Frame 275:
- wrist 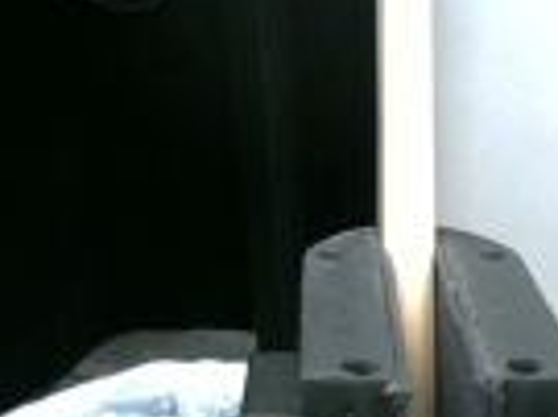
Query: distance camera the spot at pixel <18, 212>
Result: 142 centimetres
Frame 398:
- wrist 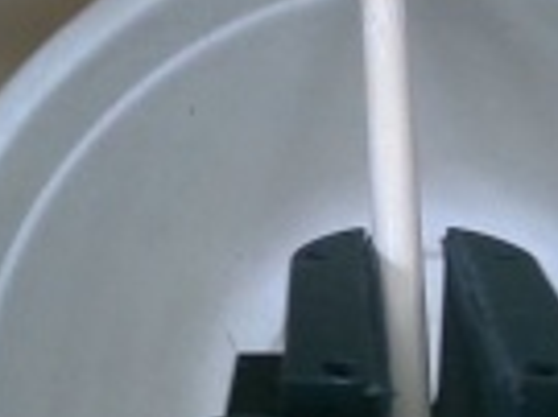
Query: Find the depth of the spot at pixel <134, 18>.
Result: 12 centimetres
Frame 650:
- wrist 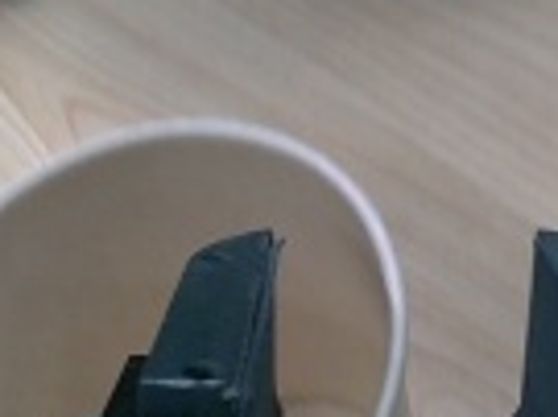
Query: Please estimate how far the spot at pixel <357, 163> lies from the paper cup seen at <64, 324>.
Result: 10 centimetres
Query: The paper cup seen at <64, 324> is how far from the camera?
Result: 15 centimetres
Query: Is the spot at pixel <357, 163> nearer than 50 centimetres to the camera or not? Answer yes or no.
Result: yes
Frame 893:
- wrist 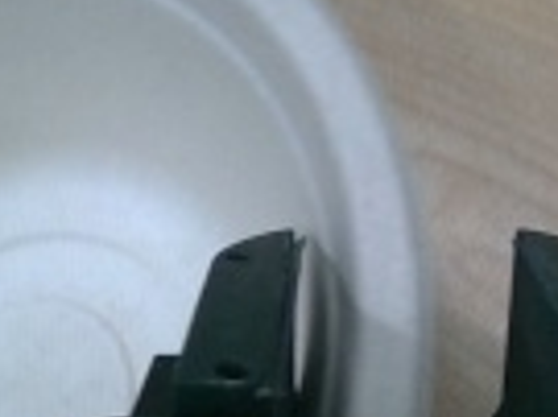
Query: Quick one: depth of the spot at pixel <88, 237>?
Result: 15 centimetres
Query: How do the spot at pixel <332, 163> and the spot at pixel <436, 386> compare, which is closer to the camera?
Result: the spot at pixel <332, 163>
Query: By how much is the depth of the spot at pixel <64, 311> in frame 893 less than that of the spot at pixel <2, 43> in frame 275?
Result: 118 centimetres
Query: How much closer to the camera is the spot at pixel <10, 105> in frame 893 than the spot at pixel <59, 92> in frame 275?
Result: 127 centimetres
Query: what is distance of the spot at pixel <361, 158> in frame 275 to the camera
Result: 149 centimetres
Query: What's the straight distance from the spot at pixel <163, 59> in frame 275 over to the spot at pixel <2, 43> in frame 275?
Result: 29 centimetres
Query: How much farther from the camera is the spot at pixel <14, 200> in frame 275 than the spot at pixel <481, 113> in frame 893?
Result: 126 centimetres
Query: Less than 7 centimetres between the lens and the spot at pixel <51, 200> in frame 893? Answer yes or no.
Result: no
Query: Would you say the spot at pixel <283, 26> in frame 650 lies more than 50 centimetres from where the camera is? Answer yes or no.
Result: no
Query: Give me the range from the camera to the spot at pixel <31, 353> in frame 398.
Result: 13 centimetres
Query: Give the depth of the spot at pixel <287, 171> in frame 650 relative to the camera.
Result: 13 centimetres
